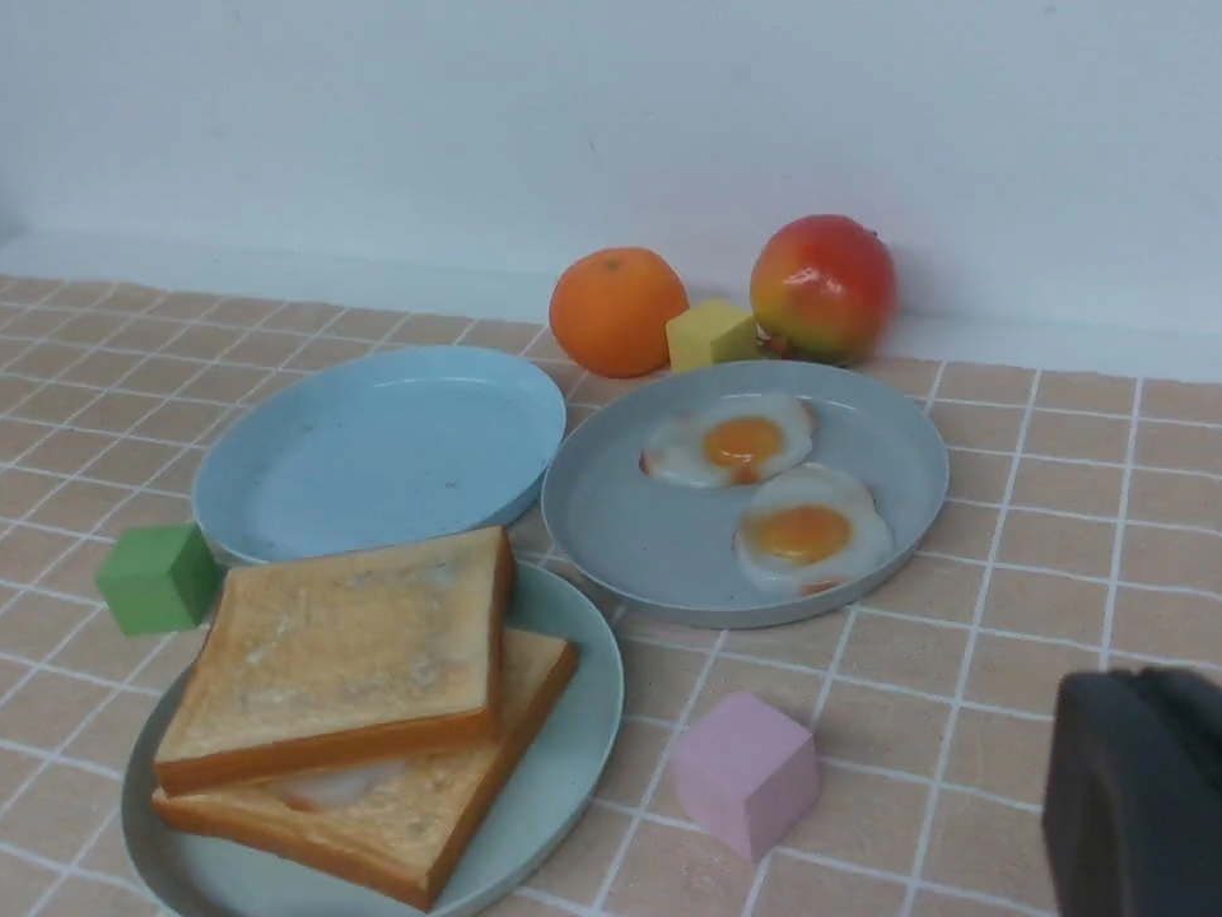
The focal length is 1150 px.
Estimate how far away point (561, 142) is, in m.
0.673
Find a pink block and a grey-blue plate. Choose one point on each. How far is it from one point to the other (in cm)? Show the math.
Pink block: at (742, 755), depth ≈ 37.7 cm
Grey-blue plate: at (640, 530), depth ≈ 52.5 cm
Offset across the image ≈ 7.7 cm
Depth offset = 52.5 − 37.7 = 14.8 cm
Total distance = √(offset across the image² + depth offset²) = √(7.7² + 14.8²) = 16.7 cm
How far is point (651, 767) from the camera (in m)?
0.420
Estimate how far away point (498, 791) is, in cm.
41.6
